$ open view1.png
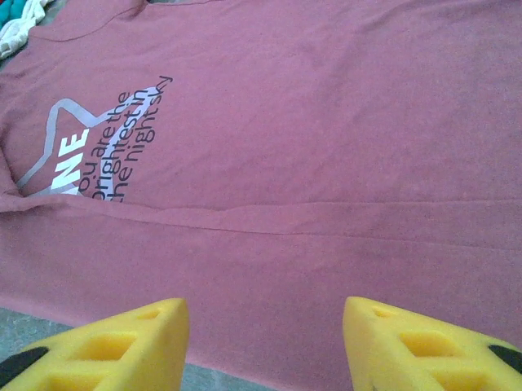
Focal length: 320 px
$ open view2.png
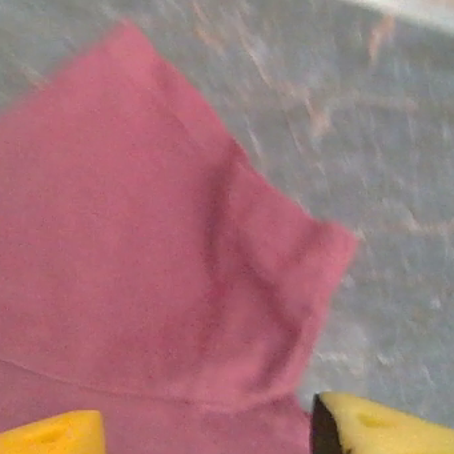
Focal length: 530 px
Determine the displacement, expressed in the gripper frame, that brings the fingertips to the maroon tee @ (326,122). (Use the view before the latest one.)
Right: 4.3 centimeters, then up: 2.0 centimeters, then forward: 15.1 centimeters.
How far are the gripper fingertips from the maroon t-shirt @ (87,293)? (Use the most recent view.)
13.2 centimeters.
